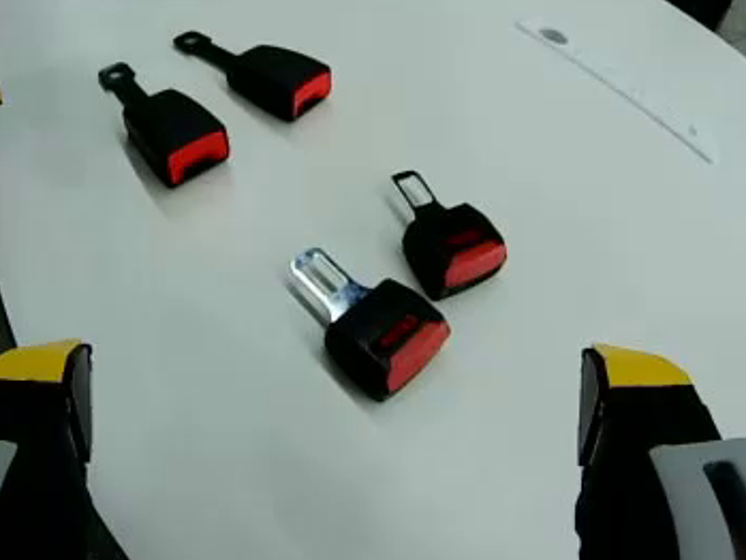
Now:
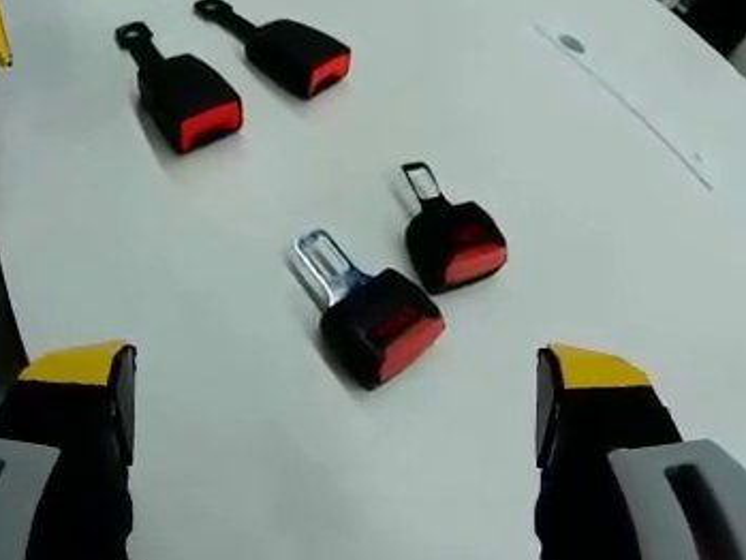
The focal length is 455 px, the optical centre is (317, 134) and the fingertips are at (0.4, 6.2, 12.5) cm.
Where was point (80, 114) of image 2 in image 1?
[69, 155]
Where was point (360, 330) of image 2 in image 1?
[363, 342]
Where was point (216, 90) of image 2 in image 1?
[201, 122]
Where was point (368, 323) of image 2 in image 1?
[371, 335]
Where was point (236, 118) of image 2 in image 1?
[222, 147]
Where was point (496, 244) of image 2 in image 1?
[494, 243]
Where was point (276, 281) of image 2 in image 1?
[277, 301]
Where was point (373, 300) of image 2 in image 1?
[374, 311]
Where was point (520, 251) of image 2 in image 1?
[518, 247]
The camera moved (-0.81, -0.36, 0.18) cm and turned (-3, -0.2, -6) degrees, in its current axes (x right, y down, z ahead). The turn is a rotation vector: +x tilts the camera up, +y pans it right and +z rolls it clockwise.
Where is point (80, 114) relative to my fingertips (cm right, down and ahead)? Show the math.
Same point in image 1: (69, 155)
Lens distortion: too large to triangulate
Depth by eye ~ 29.6 cm
Right of the camera ~ -17.1 cm
Down from the camera ~ -1.4 cm
From the fingertips = (right, down, depth) - fingertips = (-17.1, -1.4, 29.6) - (0.4, 6.2, 12.5) = (-17.5, -7.6, 17.1) cm
If I closed now, would that point be between the fingertips? no
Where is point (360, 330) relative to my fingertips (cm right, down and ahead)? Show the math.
Same point in image 1: (363, 342)
Lens distortion: too large to triangulate
Depth by eye ~ 20.3 cm
Right of the camera ~ 2.0 cm
Down from the camera ~ 9.4 cm
From the fingertips = (right, down, depth) - fingertips = (2.0, 9.4, 20.3) - (0.4, 6.2, 12.5) = (1.6, 3.2, 7.8) cm
If I closed now, would that point be between the fingertips? no
